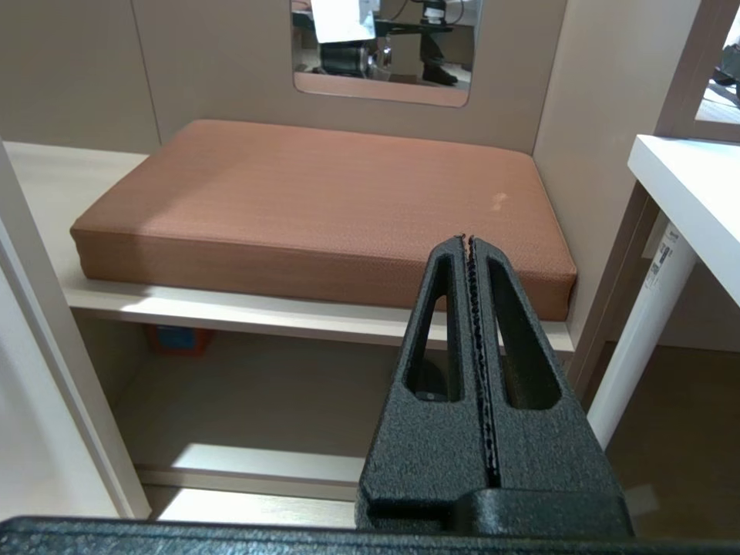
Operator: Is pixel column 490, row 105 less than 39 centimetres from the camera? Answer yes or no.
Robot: no
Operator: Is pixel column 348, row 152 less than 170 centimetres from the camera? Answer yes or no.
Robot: yes
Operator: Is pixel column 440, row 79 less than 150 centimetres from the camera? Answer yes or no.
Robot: yes
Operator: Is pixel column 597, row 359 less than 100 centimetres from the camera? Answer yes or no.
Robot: yes
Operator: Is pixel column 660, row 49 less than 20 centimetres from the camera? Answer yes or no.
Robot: no
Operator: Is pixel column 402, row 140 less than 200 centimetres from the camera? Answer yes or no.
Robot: yes
